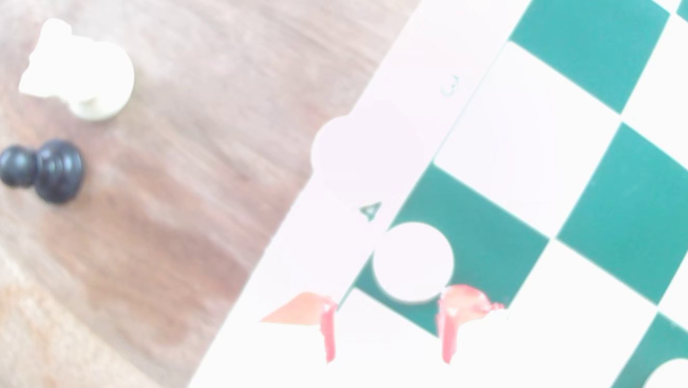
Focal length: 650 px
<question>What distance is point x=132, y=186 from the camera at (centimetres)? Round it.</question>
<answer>It's about 17 centimetres away.</answer>
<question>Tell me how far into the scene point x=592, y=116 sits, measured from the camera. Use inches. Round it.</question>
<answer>6 inches.</answer>
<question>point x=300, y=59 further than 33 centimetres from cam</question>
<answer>no</answer>
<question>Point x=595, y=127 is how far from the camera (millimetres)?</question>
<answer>158 millimetres or so.</answer>
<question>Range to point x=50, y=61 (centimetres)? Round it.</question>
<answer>Around 14 centimetres.</answer>
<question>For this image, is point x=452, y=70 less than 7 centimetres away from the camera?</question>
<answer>no</answer>
